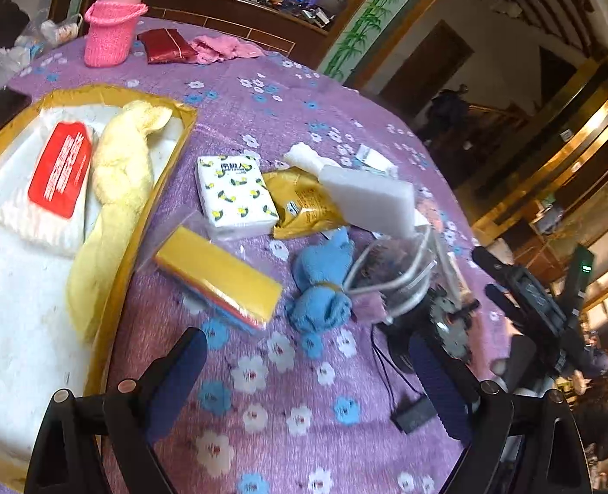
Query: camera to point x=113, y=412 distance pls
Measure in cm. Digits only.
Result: 4.9
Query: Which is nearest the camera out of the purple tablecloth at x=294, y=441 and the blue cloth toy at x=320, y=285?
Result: purple tablecloth
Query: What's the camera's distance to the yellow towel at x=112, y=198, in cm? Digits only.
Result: 13.1
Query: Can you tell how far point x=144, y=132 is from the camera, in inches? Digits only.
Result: 6.4
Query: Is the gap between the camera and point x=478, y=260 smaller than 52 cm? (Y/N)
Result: Y
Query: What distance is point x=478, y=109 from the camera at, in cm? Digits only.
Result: 241.5
